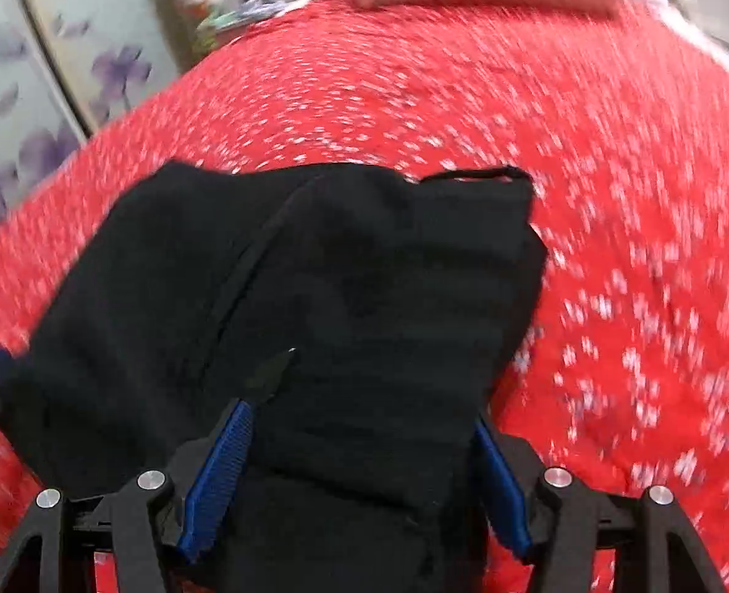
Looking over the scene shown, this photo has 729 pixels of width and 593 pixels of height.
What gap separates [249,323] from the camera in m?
0.16

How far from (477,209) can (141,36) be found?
2023mm

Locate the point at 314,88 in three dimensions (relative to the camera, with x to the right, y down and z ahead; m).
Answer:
(-0.063, -0.271, 0.445)

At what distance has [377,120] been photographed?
0.34 meters

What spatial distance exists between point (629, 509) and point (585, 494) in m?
0.01

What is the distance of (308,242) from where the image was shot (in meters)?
0.18

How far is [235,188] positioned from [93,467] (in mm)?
186

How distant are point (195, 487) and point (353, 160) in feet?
0.91

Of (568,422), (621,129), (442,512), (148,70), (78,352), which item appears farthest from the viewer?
(148,70)

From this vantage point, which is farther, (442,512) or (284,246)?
(284,246)

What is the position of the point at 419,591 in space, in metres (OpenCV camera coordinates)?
(0.018, 0.091, 0.092)

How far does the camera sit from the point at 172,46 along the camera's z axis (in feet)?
4.91

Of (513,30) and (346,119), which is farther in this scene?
(513,30)

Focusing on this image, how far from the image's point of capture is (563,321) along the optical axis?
0.567ft

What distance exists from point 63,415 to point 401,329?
0.17 metres

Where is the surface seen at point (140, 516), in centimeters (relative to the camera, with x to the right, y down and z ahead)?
(-4.4, 4.3, 5.7)

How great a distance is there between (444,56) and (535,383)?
488 mm

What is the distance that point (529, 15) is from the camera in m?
0.60

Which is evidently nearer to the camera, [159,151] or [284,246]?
[284,246]

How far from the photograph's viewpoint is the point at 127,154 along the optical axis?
458 mm

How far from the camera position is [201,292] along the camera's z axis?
0.18 meters

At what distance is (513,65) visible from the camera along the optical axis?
40.7 centimetres

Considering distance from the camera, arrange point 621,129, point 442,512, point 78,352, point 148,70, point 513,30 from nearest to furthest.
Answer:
point 442,512
point 78,352
point 621,129
point 513,30
point 148,70
